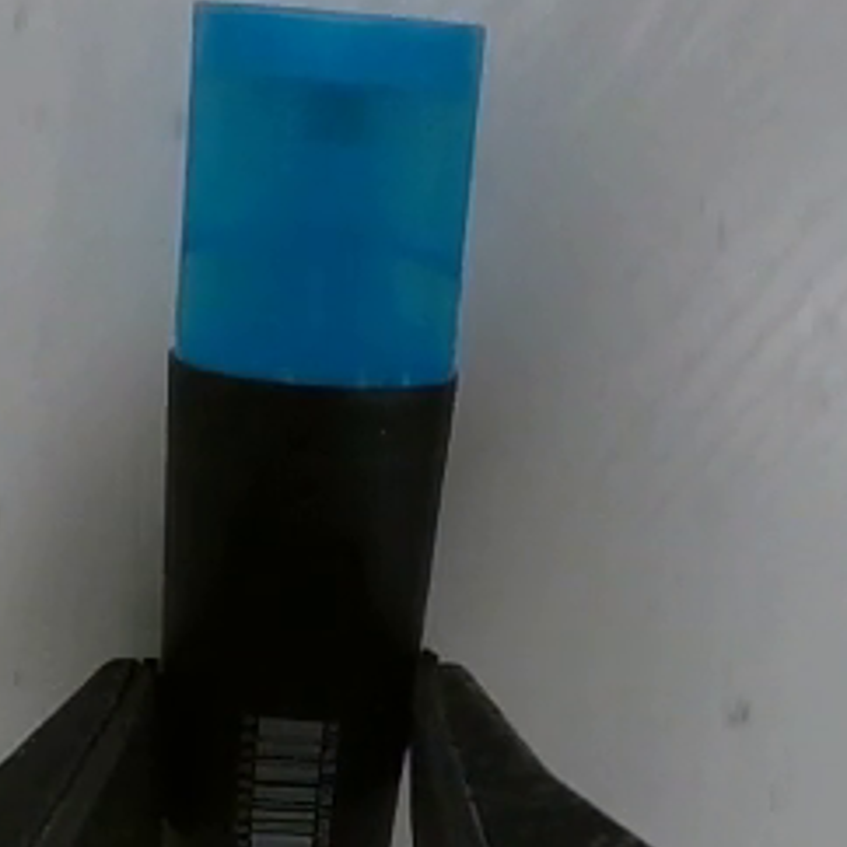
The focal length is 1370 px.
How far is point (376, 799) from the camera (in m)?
0.139
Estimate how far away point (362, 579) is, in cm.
12.8
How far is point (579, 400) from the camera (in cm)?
14.2
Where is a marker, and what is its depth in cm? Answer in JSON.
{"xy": [330, 124], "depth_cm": 11.2}
